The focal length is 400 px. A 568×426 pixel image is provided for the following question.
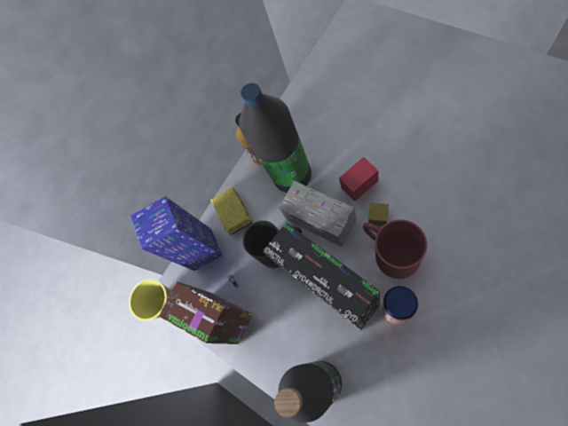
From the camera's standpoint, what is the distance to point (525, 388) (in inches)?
26.55

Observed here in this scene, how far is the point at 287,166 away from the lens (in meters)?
0.76

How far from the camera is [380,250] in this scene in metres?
0.79

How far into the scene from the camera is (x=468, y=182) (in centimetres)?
80.1

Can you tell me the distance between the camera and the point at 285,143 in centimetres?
68.7

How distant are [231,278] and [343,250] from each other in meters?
0.24

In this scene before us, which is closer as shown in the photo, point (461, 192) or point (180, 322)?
point (180, 322)

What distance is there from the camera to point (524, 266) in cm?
73.2

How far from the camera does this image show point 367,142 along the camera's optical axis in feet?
2.87

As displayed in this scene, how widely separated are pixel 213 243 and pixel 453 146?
1.745ft

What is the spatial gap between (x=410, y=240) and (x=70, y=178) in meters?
0.78

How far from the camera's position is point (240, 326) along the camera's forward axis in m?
0.77

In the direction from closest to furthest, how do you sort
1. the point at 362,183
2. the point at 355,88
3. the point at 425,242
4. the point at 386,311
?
1. the point at 386,311
2. the point at 425,242
3. the point at 362,183
4. the point at 355,88

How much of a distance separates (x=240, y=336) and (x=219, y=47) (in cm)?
82.9

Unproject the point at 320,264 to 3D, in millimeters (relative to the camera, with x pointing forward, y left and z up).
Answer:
(597, -54, -77)

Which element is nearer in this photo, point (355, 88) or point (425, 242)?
point (425, 242)

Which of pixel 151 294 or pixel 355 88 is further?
pixel 355 88

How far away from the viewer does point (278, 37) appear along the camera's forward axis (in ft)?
6.87

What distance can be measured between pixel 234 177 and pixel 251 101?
1.100ft

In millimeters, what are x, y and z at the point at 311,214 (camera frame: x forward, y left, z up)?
(767, -53, -3)

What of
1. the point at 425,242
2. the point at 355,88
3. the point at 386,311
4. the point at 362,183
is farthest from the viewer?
the point at 355,88

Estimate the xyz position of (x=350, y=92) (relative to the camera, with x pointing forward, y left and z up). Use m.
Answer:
(0.923, -0.151, 0.274)

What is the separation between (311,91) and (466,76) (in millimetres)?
336
